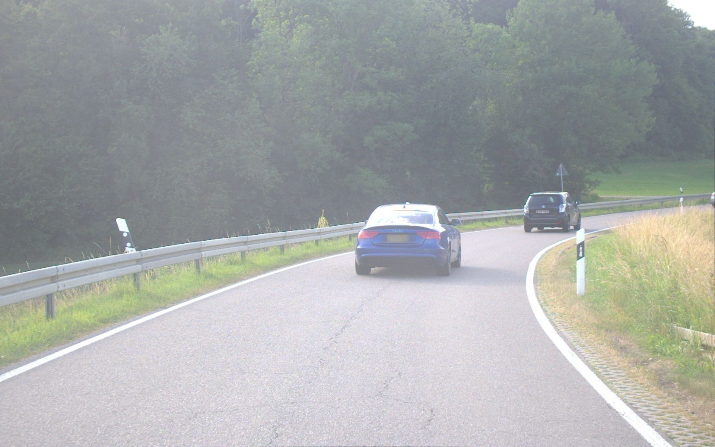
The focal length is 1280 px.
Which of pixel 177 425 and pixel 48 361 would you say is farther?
pixel 48 361

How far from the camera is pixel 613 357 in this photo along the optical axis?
12.5 m

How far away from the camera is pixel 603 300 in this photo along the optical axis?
59.3ft

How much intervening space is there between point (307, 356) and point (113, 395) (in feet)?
9.49

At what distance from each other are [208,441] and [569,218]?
42.6m

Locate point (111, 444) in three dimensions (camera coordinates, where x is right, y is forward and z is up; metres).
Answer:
(-1.50, 7.85, -1.38)

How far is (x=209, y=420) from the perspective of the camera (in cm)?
876

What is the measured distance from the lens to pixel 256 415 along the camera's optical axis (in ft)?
29.6

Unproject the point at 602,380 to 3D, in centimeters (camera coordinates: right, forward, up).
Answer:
(214, 1105, -139)

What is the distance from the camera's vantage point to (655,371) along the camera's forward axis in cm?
1139

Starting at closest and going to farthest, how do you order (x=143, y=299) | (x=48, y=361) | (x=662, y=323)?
(x=48, y=361), (x=662, y=323), (x=143, y=299)

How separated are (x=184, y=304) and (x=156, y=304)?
24.4 inches

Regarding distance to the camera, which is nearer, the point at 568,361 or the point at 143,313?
the point at 568,361

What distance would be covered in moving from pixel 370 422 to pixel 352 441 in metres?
0.78

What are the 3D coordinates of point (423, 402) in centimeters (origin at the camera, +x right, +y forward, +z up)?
(52, 964, -138)

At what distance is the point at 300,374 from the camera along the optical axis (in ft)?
36.1

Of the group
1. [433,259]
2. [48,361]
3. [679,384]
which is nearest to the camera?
[679,384]

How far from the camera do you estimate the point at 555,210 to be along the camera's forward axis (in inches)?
1953

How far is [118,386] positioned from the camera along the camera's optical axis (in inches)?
406

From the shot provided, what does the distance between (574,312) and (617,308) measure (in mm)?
634

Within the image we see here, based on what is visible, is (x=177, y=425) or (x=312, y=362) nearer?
(x=177, y=425)

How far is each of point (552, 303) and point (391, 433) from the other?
34.5 ft

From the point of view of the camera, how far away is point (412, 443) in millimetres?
8046
